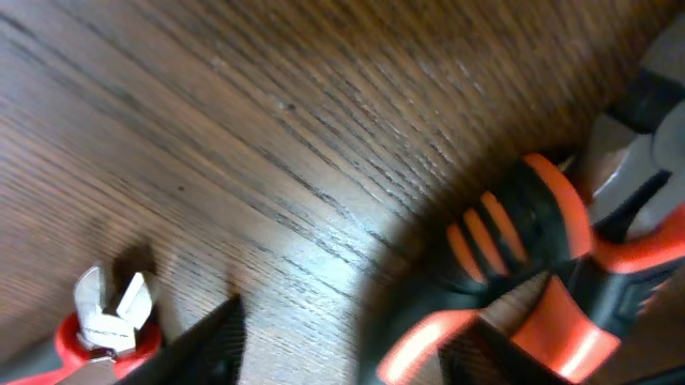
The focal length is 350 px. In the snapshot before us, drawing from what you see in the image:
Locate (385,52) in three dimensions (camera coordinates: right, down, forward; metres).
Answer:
(0.007, -0.024, 0.060)

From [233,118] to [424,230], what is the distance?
0.050 meters

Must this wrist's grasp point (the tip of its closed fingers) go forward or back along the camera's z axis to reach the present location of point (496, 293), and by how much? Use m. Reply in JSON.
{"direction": "back", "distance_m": 0.023}

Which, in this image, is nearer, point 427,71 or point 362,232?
point 427,71

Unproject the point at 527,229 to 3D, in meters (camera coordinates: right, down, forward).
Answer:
(0.034, 0.007, 0.064)

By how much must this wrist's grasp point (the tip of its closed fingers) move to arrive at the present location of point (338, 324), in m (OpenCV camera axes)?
(0.000, 0.006, 0.011)

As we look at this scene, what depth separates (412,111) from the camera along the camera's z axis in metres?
0.067

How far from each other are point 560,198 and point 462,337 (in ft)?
0.119

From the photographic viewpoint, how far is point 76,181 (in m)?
0.075

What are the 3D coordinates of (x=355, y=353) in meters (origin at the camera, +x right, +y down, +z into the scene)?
(0.004, 0.054, 0.116)

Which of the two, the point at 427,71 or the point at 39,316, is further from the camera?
the point at 39,316

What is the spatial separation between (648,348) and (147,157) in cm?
16.1

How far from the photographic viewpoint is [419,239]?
8.6 centimetres

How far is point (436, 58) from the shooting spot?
61mm

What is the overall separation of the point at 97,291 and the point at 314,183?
0.058m

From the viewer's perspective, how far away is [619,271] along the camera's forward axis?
65 mm

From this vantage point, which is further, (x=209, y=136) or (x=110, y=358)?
(x=110, y=358)

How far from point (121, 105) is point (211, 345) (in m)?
0.051

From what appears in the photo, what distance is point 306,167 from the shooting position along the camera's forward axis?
73mm

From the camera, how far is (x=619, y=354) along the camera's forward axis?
0.118m

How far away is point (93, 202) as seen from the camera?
0.256ft

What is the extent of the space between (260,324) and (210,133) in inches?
2.52

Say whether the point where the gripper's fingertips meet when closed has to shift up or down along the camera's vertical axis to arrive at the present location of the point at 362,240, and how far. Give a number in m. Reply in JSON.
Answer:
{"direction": "up", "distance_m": 0.022}

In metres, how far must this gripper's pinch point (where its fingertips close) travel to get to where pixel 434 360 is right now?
0.047

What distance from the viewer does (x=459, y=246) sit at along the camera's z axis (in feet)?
0.239
